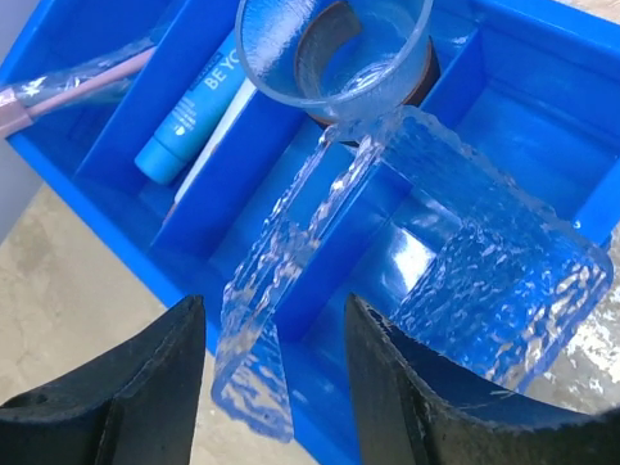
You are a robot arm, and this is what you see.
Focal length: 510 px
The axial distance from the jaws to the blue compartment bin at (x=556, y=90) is 0.119 m.
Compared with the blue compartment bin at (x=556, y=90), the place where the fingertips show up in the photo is lower.
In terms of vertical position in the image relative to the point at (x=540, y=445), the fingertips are further up.
